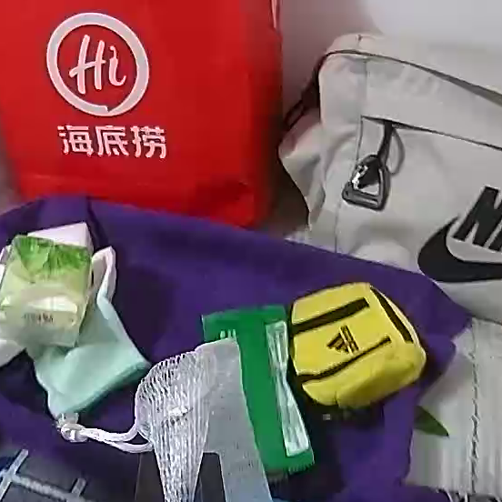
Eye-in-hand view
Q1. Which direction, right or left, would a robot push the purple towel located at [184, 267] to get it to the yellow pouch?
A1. right

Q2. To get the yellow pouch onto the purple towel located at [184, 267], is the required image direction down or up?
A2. up

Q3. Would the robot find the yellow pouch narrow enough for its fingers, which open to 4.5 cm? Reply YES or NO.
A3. NO

